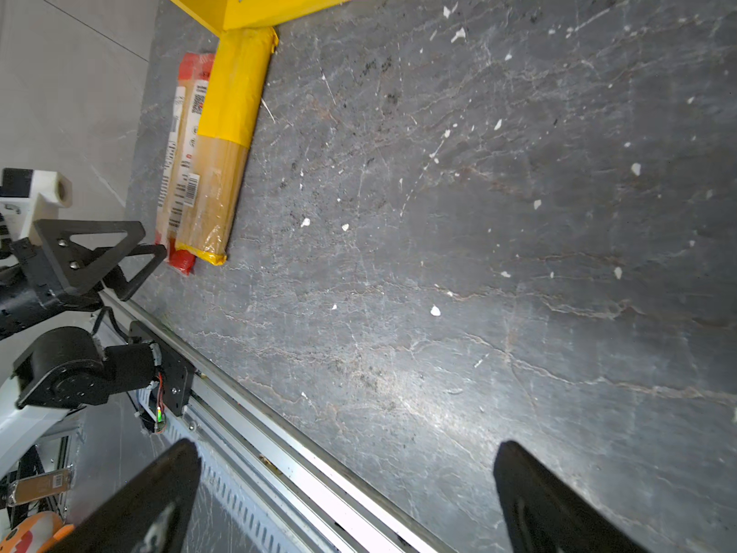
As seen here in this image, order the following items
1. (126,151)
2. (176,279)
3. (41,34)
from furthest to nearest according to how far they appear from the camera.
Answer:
(126,151) > (41,34) > (176,279)

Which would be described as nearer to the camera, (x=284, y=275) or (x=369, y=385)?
(x=369, y=385)

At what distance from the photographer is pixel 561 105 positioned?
211 mm

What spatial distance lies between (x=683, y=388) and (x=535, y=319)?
2.87 inches

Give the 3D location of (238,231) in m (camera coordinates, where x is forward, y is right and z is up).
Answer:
(0.382, -0.166, 0.053)

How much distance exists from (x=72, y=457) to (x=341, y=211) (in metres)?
0.817

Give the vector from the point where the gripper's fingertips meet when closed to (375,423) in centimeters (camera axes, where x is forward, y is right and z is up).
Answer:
(17.2, 1.2, -6.7)

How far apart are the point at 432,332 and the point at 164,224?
39.0 centimetres

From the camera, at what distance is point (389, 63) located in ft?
0.917

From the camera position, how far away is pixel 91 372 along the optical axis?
0.354m

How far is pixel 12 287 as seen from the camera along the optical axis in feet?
0.887

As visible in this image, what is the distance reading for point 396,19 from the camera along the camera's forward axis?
0.278 meters

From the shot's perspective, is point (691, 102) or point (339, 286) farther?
point (339, 286)

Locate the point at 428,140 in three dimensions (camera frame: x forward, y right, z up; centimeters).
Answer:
(25.6, 4.7, 10.4)

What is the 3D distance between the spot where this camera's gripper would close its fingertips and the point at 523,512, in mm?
51

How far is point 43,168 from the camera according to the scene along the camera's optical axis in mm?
523

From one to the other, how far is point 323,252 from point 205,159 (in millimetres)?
208

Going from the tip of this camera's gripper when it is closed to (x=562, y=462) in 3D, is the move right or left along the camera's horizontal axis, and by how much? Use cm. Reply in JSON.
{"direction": "right", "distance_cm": 12.6}

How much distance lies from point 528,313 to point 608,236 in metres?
0.062

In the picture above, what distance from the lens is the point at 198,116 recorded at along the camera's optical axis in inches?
15.74

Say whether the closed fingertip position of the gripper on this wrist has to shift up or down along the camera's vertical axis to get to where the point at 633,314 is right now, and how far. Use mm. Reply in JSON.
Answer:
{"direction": "up", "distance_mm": 31}

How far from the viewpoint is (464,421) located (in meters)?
0.229

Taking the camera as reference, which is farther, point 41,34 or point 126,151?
point 126,151

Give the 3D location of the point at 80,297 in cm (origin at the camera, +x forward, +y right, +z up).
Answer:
(27.9, -27.8, -1.9)

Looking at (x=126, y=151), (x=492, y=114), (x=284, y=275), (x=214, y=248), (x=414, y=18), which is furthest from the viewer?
(x=126, y=151)

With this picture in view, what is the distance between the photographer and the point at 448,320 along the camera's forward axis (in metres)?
0.240

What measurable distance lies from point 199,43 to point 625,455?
0.652m
